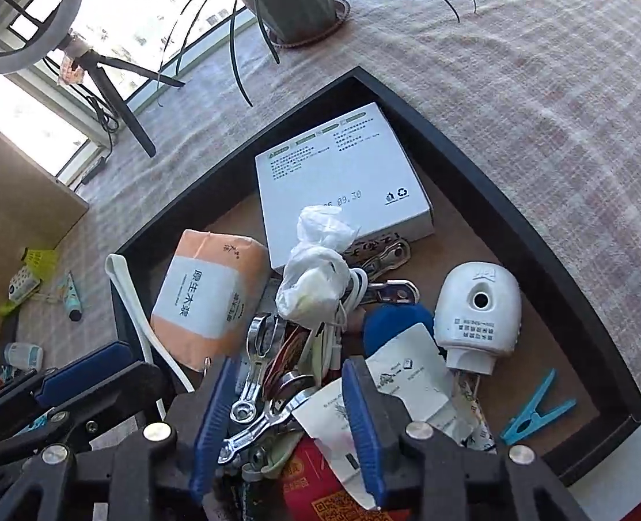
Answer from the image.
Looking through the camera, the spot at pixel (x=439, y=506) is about 5cm away.
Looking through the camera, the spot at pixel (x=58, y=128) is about 47cm away.
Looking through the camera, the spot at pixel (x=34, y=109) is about 41cm away.
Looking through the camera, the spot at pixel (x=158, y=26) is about 44cm away.
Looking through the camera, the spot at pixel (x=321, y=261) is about 20cm away.
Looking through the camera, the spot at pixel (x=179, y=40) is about 48cm away.
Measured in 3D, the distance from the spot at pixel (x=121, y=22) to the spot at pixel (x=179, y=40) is 11cm.
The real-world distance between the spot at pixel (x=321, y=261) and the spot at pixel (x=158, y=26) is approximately 52cm.
